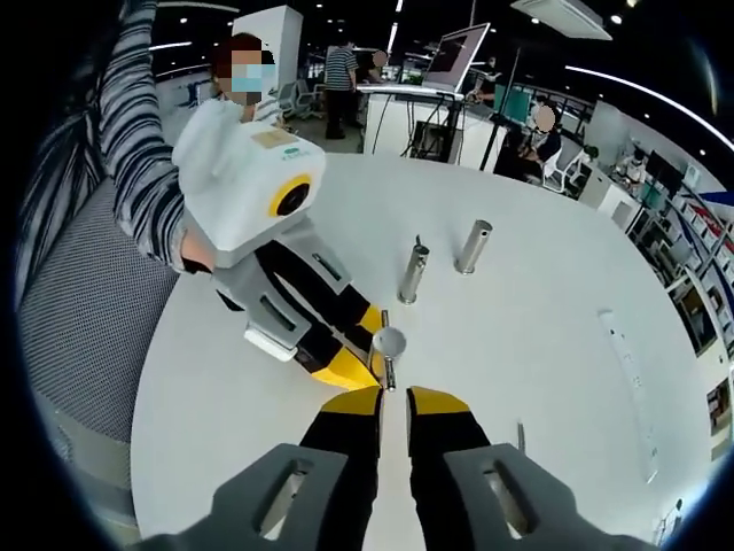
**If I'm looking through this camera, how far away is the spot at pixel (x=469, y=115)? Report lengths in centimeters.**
162.6cm.

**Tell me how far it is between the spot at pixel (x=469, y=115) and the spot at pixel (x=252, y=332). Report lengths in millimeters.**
2245mm.

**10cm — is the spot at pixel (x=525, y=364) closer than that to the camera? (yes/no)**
No.

